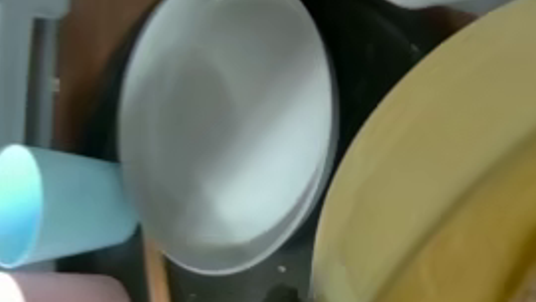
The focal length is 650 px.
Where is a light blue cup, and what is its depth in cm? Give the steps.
Pixel: (60, 213)
Endpoints: (44, 150), (66, 255)
Span in the image = √((66 - 44)² + (255 - 150)²) = 107 px
True span ≈ 6.9 cm
Depth = focal length · true span / span in the image = 650 · 6.9 / 107 = 41.9 cm
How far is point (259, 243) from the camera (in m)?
0.38
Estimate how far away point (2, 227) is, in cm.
43.1
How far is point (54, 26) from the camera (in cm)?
56.2
